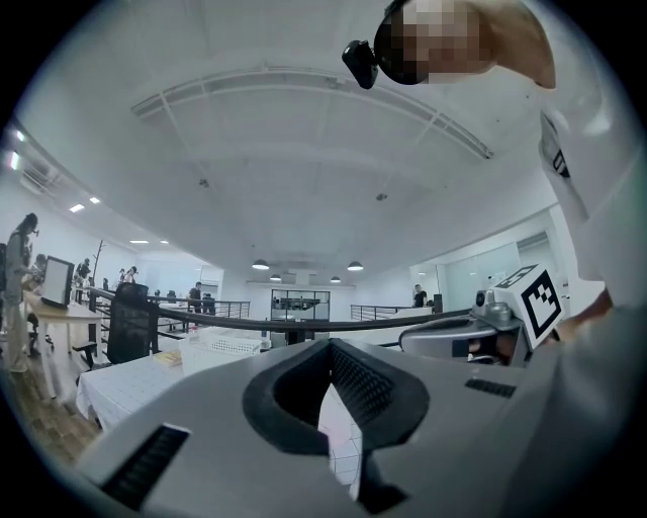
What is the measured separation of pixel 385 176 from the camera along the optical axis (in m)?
2.690

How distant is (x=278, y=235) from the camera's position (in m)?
4.954

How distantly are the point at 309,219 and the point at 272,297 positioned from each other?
4.558 m

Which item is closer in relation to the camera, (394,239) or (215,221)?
(215,221)

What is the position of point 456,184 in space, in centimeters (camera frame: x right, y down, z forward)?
(283.7, -165.1, 246.0)

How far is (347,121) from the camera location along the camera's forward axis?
1.727 meters

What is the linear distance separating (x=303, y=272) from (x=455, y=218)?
589.0 cm

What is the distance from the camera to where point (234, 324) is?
40.00 inches

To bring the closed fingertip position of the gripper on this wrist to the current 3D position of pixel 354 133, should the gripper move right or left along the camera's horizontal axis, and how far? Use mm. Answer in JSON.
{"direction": "right", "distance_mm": 449}

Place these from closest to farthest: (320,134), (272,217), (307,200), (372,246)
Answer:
1. (320,134)
2. (307,200)
3. (272,217)
4. (372,246)

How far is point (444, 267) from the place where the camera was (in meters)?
4.389

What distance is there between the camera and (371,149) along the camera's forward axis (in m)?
2.158

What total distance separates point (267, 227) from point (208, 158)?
2583mm

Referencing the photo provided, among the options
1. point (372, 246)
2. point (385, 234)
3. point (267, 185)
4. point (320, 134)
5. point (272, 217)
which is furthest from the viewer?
point (372, 246)

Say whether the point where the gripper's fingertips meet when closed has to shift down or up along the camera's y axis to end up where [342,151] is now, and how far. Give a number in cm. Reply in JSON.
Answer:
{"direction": "up", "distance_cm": 191.3}

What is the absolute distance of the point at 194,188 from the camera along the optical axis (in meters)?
2.542

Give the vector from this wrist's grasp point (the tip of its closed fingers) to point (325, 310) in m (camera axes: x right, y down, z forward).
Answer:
(0.024, 2.275, 6.949)

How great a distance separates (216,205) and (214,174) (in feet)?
3.863

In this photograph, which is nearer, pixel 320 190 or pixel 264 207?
pixel 320 190

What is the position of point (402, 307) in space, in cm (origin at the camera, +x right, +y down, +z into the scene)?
(244.8, 143.0, 434.8)

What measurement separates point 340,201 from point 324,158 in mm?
1244

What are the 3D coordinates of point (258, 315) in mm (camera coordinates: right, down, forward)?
(-3147, 2572, 6719)

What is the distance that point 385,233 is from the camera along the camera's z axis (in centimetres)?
465.0

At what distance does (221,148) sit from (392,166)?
121.30 inches

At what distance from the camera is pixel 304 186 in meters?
3.067

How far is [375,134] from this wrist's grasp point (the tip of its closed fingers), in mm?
2789

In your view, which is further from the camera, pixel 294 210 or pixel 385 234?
pixel 385 234
